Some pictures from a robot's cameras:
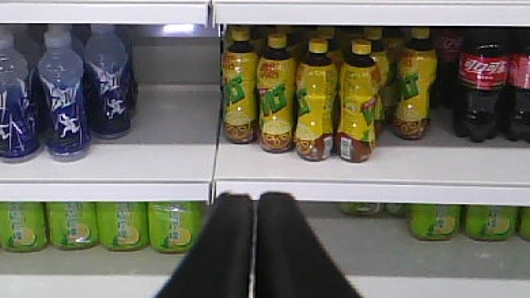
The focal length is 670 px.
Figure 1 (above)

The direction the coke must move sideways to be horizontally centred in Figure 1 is left.
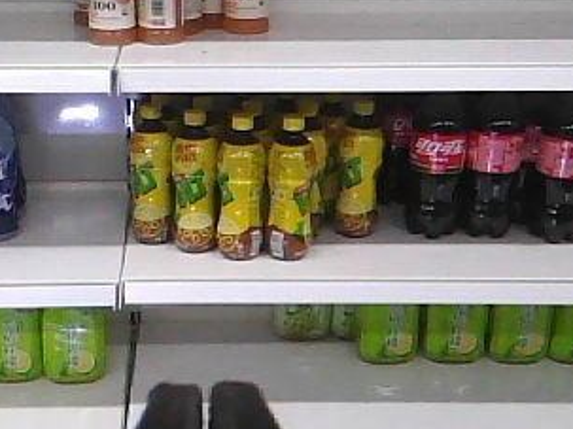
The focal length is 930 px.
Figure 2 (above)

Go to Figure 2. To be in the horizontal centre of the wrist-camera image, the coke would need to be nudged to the left.
